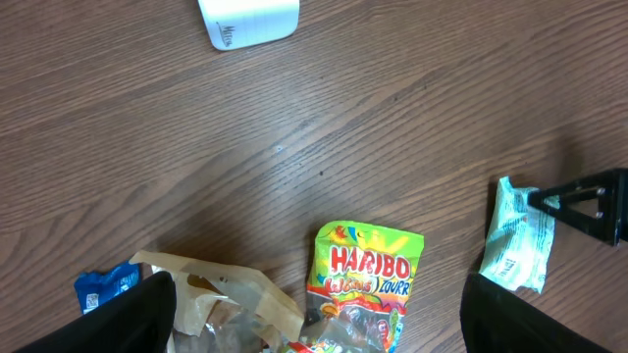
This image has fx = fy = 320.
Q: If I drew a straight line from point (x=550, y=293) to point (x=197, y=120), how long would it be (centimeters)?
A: 47.0
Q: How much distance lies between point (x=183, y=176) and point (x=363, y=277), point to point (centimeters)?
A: 21.3
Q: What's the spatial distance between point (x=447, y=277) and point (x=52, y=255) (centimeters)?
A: 42.0
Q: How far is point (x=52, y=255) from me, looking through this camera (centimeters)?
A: 30.8
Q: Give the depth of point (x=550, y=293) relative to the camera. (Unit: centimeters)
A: 39.5
